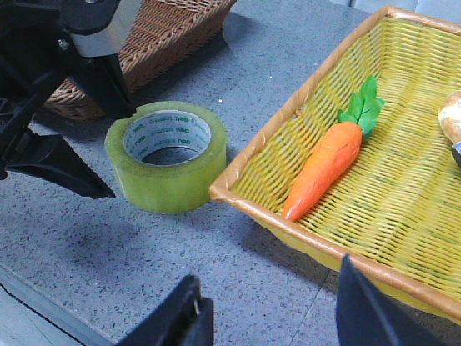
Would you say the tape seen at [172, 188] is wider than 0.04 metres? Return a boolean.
true
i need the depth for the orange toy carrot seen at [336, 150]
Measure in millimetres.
Roughly 389 millimetres from the viewpoint.
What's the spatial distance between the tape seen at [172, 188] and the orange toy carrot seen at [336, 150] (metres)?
They're about 0.156 metres apart.
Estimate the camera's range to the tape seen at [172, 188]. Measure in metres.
I'd estimate 0.362 metres.
